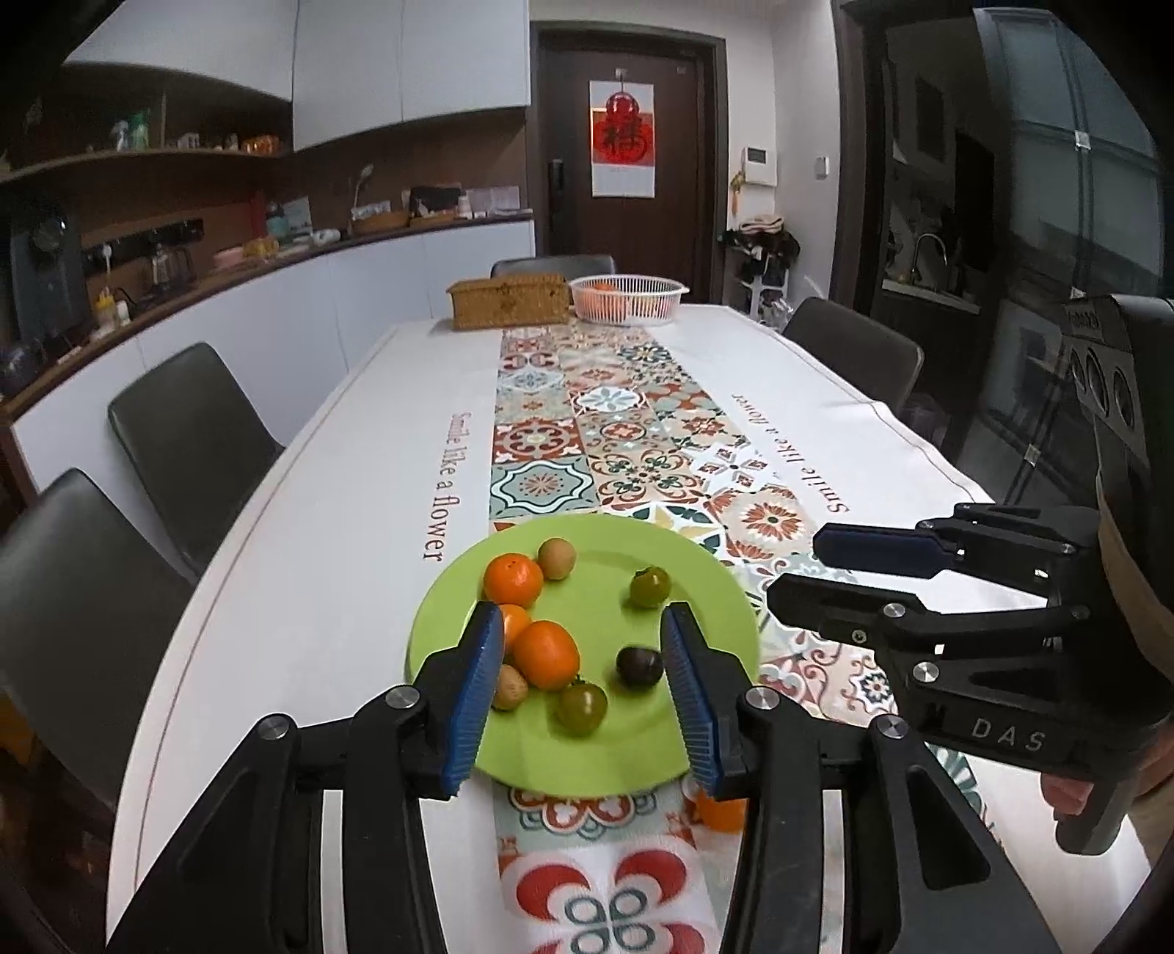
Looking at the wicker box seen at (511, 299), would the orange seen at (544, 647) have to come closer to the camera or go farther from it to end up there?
farther
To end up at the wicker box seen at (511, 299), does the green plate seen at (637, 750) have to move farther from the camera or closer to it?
farther
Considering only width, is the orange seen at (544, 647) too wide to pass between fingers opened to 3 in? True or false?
false
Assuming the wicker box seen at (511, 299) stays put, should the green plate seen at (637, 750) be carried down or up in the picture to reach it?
up
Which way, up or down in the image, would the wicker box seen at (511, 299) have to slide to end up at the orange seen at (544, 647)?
down
